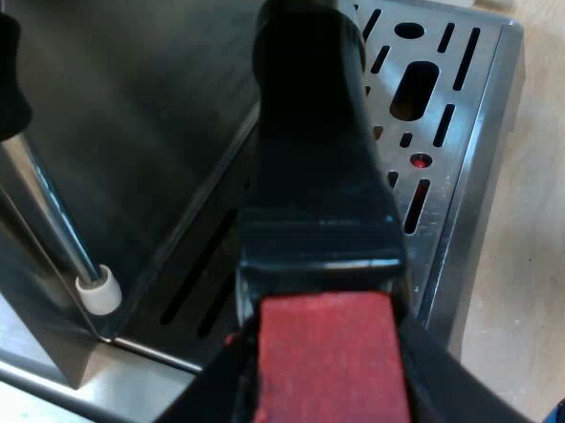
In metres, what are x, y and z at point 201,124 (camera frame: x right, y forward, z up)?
(-0.036, 0.262, 0.039)

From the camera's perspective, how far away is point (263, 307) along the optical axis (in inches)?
3.58

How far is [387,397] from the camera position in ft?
0.265

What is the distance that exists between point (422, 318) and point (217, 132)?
12.9 centimetres

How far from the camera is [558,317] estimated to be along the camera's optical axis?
11.39 inches

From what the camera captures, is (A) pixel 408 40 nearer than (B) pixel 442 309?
No

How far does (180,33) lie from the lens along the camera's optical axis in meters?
0.228

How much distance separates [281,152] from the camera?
0.365ft

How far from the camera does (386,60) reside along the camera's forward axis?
34.1cm

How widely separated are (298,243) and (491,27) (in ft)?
1.040

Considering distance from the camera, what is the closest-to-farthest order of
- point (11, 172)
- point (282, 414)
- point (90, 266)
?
1. point (282, 414)
2. point (11, 172)
3. point (90, 266)

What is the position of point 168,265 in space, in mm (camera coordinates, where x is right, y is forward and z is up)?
(-48, 248, -23)

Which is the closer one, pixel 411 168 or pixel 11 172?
pixel 11 172

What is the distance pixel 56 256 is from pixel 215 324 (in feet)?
0.220

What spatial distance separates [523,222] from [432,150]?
0.084 m

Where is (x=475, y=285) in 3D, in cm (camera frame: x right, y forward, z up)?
(10.2, 30.4, -3.9)

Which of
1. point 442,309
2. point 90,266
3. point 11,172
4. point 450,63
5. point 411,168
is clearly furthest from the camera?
point 450,63

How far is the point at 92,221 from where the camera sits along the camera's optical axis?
0.658 feet

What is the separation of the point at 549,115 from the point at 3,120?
359 mm

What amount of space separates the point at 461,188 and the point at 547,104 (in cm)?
17.5

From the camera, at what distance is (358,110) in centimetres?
12.0

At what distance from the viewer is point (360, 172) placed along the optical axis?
0.106m

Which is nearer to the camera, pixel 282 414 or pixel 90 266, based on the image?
pixel 282 414
